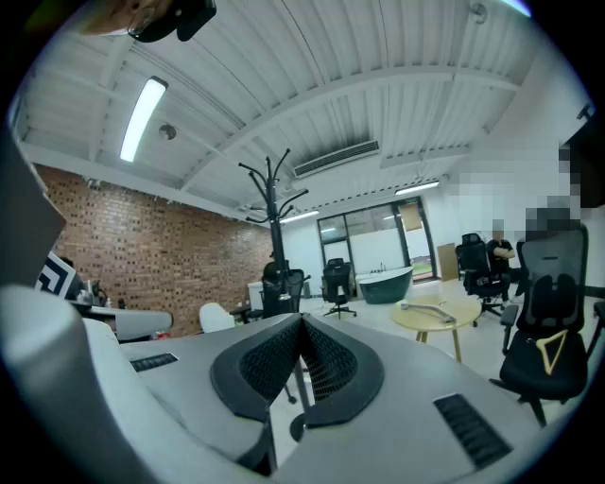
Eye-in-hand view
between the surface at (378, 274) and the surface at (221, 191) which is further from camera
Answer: The surface at (378, 274)
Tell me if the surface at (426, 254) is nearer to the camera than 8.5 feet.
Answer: No
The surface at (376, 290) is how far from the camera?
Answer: 13.9 feet
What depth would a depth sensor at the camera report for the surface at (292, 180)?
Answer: 13.1 feet
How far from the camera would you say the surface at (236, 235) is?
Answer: 16.6 feet
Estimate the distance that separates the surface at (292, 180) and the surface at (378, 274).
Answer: 16.9 feet
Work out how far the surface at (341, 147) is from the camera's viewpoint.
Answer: 10.7 feet
